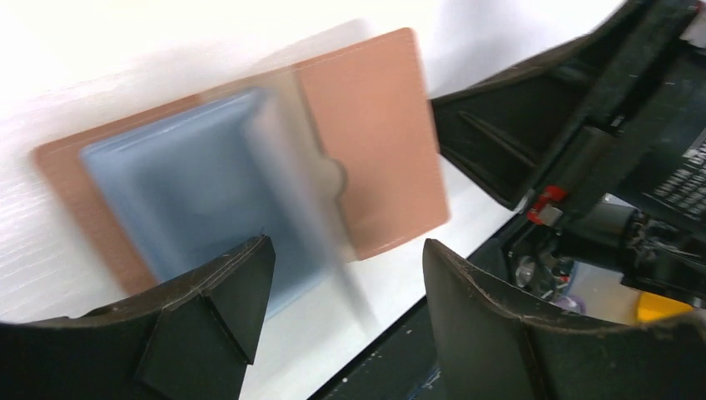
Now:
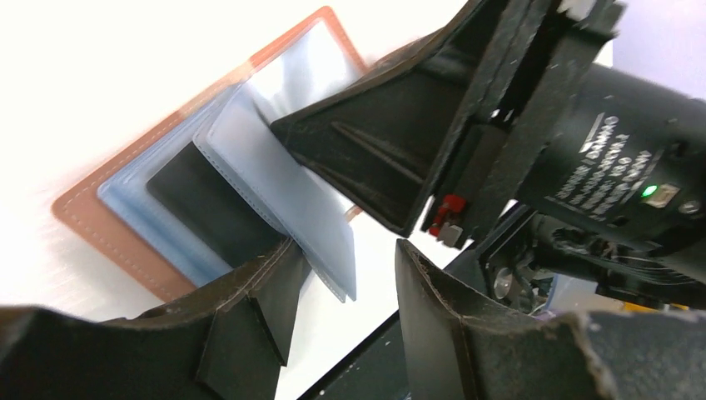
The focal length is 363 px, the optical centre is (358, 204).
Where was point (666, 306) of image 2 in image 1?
[697, 300]
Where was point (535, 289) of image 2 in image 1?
[556, 277]
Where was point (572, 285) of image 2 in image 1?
[592, 272]
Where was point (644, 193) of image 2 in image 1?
out of view
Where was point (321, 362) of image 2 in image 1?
[345, 348]
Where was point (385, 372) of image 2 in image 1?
[406, 358]
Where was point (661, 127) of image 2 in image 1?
out of view
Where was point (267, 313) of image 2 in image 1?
on the gripper
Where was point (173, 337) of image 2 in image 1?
on the gripper
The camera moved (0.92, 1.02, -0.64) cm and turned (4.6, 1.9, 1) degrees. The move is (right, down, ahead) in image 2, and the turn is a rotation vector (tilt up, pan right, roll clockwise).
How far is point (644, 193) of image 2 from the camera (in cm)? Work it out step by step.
In image 1: out of view, so can't triangulate
Estimated depth ≈ 11.2 cm
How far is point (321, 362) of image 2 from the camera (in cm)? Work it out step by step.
In image 1: (345, 348)
Lens distortion: small
Corrected for the turn = (345, 348) rotated by (-4.6, -1.9, -1) degrees = (335, 384)
Parallax in y = 384 − 362 = 22 px
Pixels from centre = 384 − 204 = 180 px
Depth = (focal length × move down − pixels from centre × move ahead) ÷ parallax = (363 × 1.02 − 180 × (-0.64)) ÷ 22 = (370.26 − (-115.2)) ÷ 22 = 485.46 ÷ 22 = 22.1 cm
